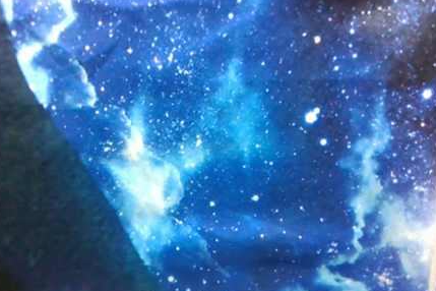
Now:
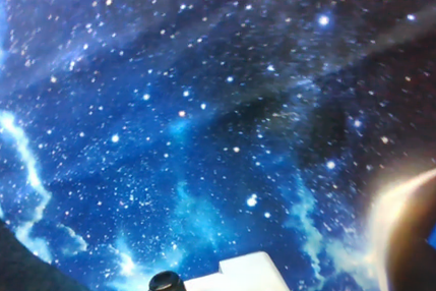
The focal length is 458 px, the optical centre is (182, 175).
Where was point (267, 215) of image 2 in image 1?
[323, 142]
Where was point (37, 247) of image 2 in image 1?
[35, 81]
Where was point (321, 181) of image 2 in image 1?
[408, 113]
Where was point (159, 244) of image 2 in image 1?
[181, 132]
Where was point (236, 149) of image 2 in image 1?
[317, 38]
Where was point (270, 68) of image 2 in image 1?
out of view
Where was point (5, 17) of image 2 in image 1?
out of view
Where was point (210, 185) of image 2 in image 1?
[269, 77]
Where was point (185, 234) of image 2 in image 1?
[217, 131]
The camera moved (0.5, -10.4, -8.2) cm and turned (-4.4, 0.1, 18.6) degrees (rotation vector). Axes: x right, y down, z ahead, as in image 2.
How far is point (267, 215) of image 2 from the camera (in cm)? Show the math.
In image 1: (323, 142)
Lens distortion: small
With the camera's turn undone = (323, 142) rotated by (4.4, -0.1, -18.6) degrees = (300, 63)
Parallax in y = 63 - 215 = -152 px
Pixels from centre = 63 - 175 = -112 px
Depth = (focal length · move down - pixels from centre · move ahead) / parallax = (458 · (-10.4) - (-112) · (-8.2)) / (-152) = (-4763.2 - 918.4) / (-152) = -5681.6 / (-152) = 37.4 cm
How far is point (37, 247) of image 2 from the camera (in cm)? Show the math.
In image 1: (35, 81)
Lens distortion: small
With the camera's turn undone = (35, 81) rotated by (4.4, -0.1, -18.6) degrees = (4, 97)
Parallax in y = 97 - 247 = -150 px
Pixels from centre = 97 - 175 = -78 px
Depth = (focal length · move down - pixels from centre · move ahead) / parallax = (458 · (-10.4) - (-78) · (-8.2)) / (-150) = (-4763.2 - 639.6) / (-150) = -5402.8 / (-150) = 36.0 cm
